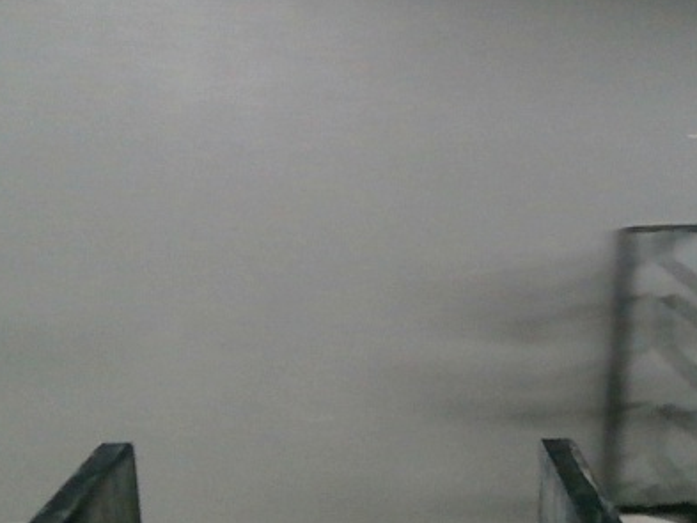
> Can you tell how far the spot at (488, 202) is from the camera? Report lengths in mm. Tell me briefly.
Maybe 504 millimeters.
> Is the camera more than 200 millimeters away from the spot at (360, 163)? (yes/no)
Yes.
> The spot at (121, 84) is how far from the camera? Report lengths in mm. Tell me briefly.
Depth: 507 millimeters.
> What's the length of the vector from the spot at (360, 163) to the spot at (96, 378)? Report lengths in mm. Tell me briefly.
I get 267 millimeters.
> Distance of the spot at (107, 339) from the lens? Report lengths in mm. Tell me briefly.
Estimated at 546 millimeters.
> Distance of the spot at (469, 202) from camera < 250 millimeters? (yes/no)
No.
